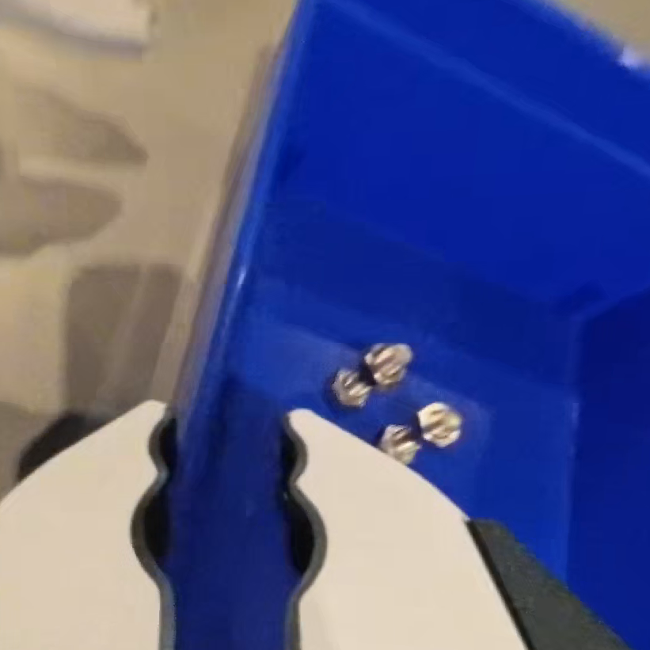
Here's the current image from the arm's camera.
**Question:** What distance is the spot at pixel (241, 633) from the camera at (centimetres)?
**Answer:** Close to 20.7 centimeters.

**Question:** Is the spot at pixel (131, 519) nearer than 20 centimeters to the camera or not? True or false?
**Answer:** True

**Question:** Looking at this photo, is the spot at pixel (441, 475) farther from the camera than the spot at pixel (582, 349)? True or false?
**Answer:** False

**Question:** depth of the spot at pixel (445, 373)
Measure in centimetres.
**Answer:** Around 29.2 centimeters.

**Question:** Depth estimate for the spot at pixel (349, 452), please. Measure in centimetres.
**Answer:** 10.7 centimeters.

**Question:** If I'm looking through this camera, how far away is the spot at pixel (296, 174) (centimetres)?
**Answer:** Its depth is about 28.3 centimeters.

